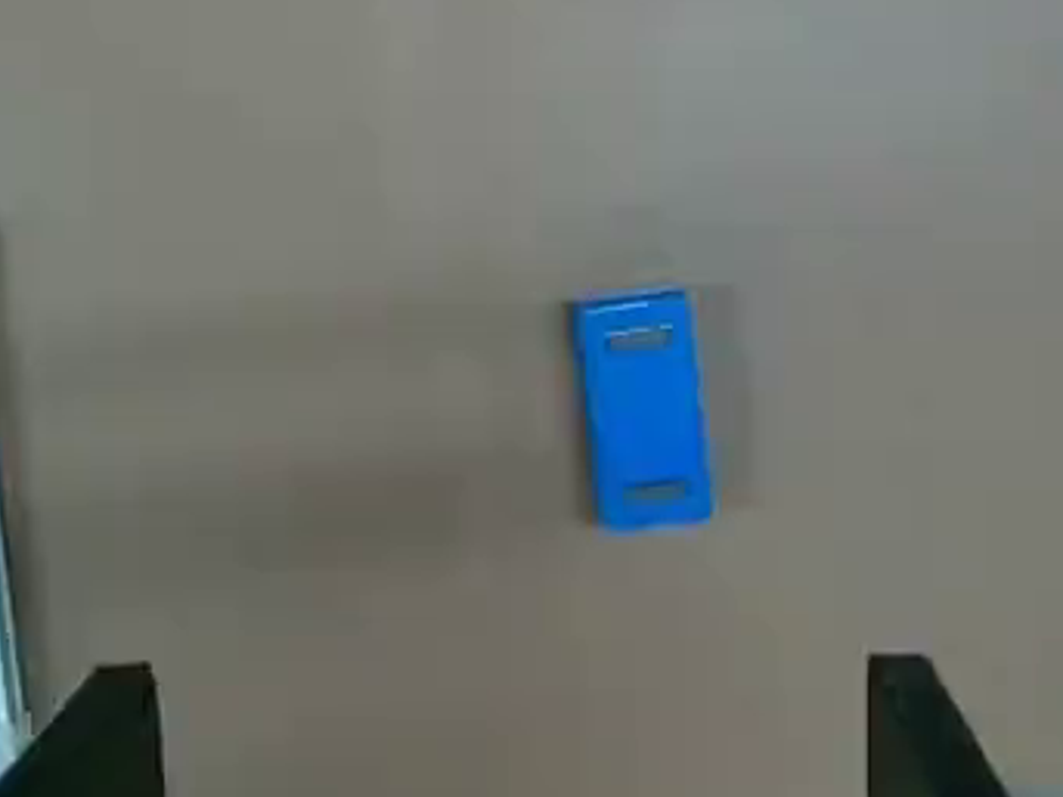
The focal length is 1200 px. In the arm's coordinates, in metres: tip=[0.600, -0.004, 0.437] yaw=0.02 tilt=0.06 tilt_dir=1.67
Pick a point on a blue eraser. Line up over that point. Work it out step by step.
Blue eraser: at (636, 333)
Where the gripper would land: (579, 317)
Error right in the image ≈ 0.026 m
Error up in the image ≈ -0.008 m
Image right, in the arm's axes = (cos(yaw), sin(yaw)) = (cos(0.02), sin(0.02)) = (1.000, 0.020)
Image up, in the arm's axes = (-sin(yaw), cos(yaw)) = (-0.020, 1.000)
Move = error right × image right + error up × image up = 0.026 × (1.000, 0.020) + (-0.008) × (-0.020, 1.000) = (0.026, -0.007) m
New position = tip + move = (0.600, -0.004) + (0.026, -0.007) = (0.626, -0.011) m
Distance to move = √(0.026² + (-0.007)²) = 0.027 m
Lined up before the move (within 0.02 m)? 0.027 ≥ 0.02, so no
